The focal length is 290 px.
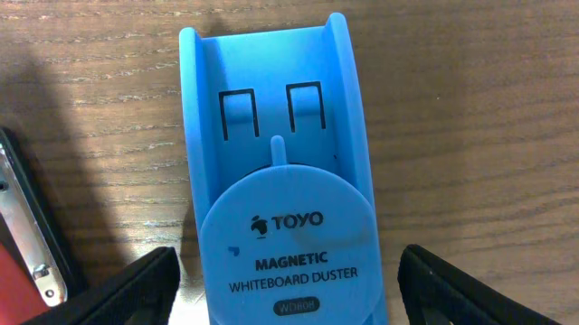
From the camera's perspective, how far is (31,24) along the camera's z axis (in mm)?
103

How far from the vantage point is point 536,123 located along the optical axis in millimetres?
113

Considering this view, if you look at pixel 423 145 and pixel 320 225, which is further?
pixel 423 145

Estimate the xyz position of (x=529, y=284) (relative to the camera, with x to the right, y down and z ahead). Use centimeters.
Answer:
(9.5, 4.9, 11.4)

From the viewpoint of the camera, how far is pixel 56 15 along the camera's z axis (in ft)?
0.34

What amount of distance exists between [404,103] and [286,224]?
6.7cm

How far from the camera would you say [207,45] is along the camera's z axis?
0.10m

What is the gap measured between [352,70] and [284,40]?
0.087 ft

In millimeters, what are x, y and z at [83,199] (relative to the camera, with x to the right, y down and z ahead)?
(-73, 14, 105)

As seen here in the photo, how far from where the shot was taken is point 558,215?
0.373ft

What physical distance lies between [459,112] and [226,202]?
9.3cm

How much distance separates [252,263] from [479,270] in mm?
92

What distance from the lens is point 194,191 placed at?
0.08 metres

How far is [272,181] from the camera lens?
0.254 feet

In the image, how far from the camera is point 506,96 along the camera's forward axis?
112 millimetres

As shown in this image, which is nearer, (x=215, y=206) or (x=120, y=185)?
(x=215, y=206)

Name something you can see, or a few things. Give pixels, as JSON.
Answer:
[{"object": "blue whiteboard duster", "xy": [275, 135]}]
